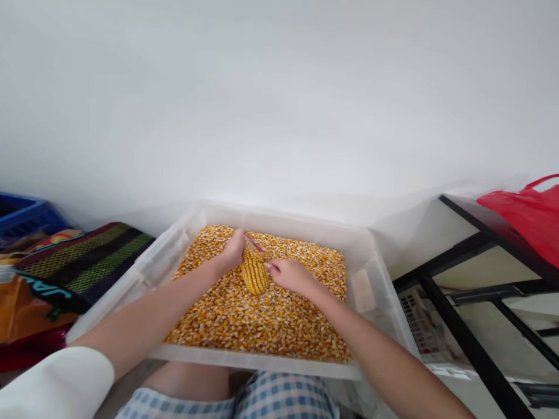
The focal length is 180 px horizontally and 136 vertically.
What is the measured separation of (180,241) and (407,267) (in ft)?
2.596

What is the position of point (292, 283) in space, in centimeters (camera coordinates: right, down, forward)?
(2.4, 18.0, 33.5)

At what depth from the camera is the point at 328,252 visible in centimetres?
58.4

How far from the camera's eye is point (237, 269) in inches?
19.39

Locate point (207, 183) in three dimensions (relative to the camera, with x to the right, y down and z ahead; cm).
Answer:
(-32.9, -16.1, 86.4)

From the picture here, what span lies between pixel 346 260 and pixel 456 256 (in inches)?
10.53

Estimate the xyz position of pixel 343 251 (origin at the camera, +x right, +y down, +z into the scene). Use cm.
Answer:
(21.5, 18.7, 60.6)

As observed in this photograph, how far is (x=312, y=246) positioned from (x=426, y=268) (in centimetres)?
30.8

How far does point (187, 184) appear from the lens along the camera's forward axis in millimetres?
847

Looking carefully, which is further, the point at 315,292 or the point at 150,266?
the point at 150,266

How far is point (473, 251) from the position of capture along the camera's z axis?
0.382 m

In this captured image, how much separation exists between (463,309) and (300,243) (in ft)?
2.777

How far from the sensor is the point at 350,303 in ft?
1.583

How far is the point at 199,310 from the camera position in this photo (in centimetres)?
40.5

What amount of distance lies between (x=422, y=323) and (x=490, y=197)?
760mm

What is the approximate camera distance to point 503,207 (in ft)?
0.898

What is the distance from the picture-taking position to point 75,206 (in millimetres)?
790

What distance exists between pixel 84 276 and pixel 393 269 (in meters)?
0.981

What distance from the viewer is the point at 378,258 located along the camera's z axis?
1.423ft
